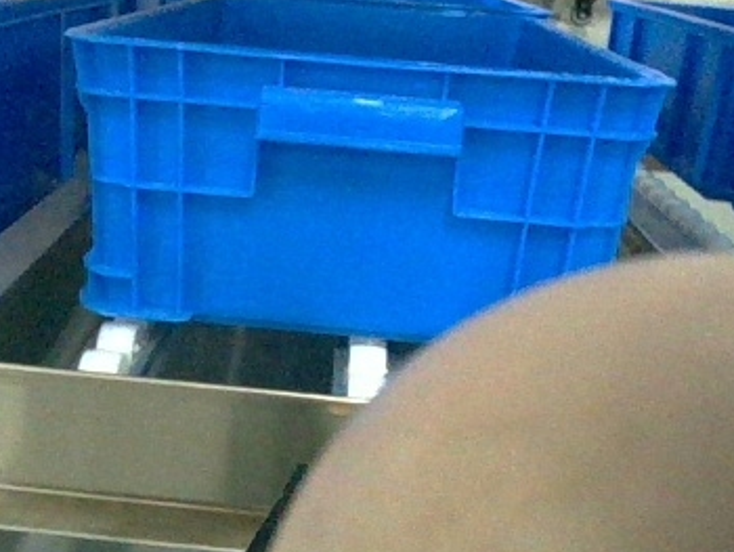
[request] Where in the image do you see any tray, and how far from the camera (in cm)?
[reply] (365, 217), 46.9 cm
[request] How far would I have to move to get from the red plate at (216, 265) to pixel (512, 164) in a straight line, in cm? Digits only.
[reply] Not in view.
